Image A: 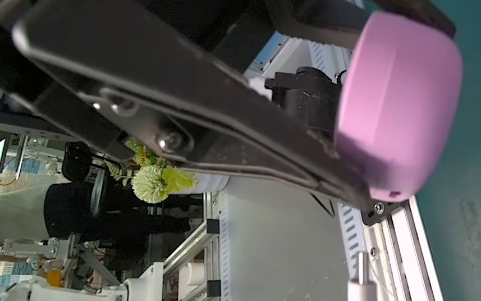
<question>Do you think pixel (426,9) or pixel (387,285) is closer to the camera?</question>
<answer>pixel (426,9)</answer>
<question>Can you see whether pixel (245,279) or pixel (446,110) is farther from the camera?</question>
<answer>pixel (245,279)</answer>
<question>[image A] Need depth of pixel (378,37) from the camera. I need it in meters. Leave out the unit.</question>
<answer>0.072</answer>
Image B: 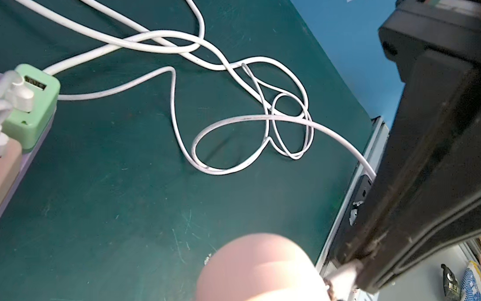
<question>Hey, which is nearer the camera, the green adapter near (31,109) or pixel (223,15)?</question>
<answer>green adapter near (31,109)</answer>
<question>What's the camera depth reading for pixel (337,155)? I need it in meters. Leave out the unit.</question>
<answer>0.515</answer>
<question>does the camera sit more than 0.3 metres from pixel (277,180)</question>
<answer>yes</answer>
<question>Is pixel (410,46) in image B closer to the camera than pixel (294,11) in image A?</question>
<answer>yes</answer>
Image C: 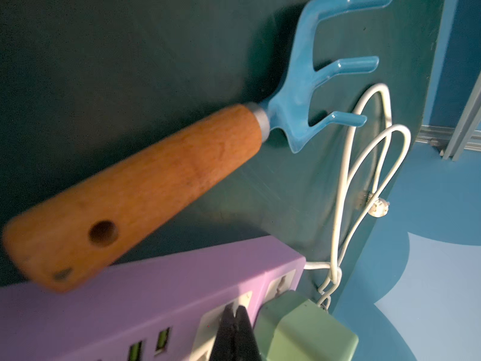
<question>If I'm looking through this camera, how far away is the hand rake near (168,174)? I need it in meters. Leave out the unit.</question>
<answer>0.060</answer>
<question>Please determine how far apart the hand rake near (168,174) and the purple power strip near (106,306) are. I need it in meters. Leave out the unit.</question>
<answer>0.041</answer>
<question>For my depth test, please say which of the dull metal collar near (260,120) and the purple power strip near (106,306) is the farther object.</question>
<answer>dull metal collar</answer>
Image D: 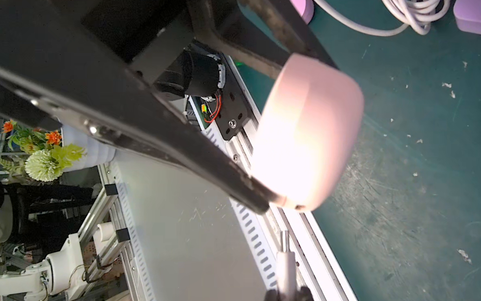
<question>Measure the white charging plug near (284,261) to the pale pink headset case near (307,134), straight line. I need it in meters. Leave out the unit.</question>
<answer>0.046</answer>
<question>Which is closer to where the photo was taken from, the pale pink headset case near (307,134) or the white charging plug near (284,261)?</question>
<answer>pale pink headset case</answer>
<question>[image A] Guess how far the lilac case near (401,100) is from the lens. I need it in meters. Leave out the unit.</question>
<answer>0.069</answer>
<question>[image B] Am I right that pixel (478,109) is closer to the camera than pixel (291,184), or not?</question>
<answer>yes</answer>
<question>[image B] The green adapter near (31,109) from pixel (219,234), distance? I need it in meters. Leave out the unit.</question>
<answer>0.206</answer>
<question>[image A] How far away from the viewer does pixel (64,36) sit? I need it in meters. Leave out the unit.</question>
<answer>0.084</answer>
